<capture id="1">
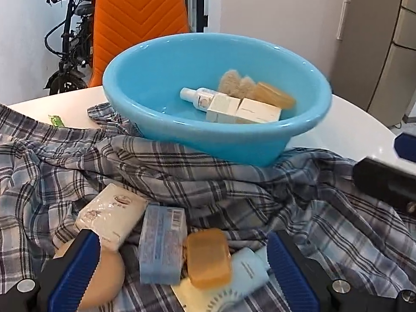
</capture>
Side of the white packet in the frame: left.
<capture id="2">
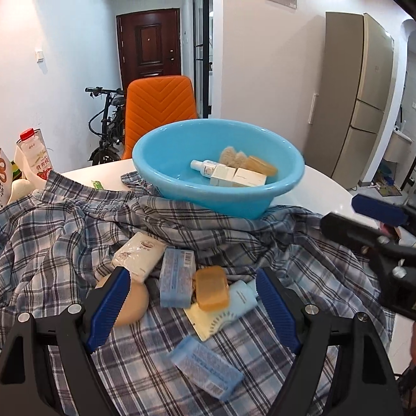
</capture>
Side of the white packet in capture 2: left.
